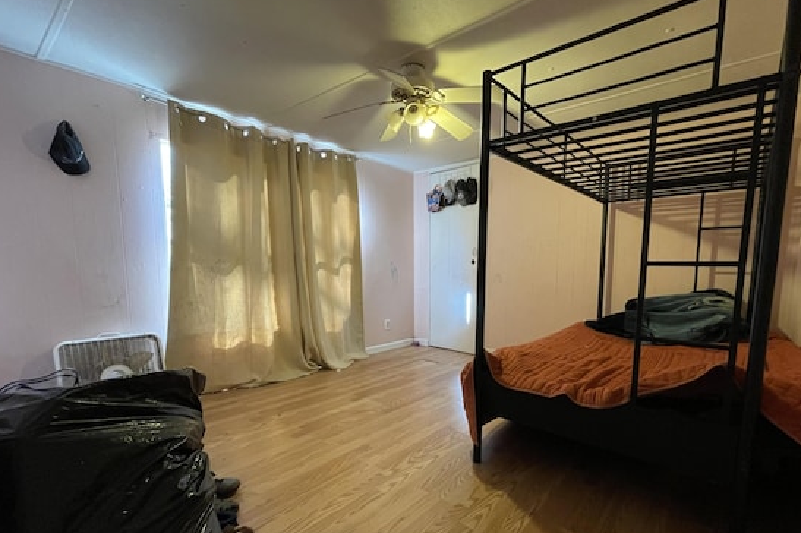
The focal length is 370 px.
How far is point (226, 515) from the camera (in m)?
1.45
